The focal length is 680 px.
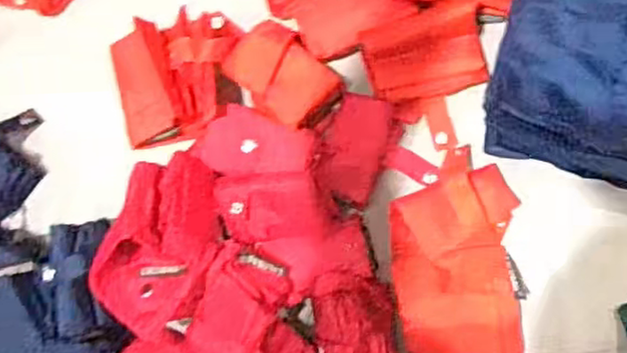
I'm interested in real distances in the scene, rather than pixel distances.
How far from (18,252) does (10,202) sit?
0.161ft

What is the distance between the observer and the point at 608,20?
51.2 centimetres

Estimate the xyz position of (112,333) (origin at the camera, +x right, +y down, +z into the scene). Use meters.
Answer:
(-0.159, 0.130, 0.604)

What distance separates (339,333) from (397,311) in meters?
0.05

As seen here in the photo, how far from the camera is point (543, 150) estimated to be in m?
0.52

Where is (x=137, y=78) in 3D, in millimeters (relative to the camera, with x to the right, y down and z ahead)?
(-152, -88, 654)

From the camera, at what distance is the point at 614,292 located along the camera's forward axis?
0.55 m

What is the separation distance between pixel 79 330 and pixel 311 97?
271 mm

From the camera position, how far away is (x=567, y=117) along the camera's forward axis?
0.52 metres

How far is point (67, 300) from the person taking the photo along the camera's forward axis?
0.61m

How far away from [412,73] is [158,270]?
0.27m

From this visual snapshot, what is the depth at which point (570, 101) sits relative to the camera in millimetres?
516

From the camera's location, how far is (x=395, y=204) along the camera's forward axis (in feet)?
1.85

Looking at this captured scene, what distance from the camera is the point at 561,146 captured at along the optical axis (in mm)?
521

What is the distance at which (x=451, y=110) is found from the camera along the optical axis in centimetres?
59.5

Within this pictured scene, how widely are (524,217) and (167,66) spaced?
341 millimetres

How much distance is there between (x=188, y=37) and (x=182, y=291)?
0.21m

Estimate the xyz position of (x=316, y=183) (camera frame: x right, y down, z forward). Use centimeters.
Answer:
(0.7, 0.6, 59.8)
